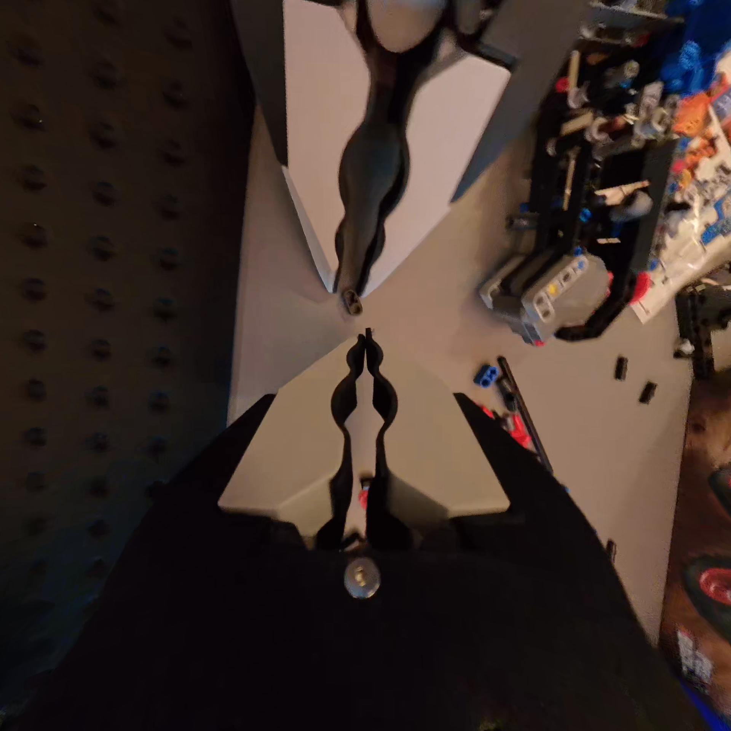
how far between the spot at pixel [103, 23] and the spot at pixel [370, 390]
Report lengths in metres. No need to be exact.
0.19

Can you tell if the spot at pixel [370, 390] is more than 0.32 meters away from the camera? Yes or no?
no

Which one is more distant from the lens: the spot at pixel [572, 656] or the spot at pixel [103, 23]?
spot at pixel [103, 23]

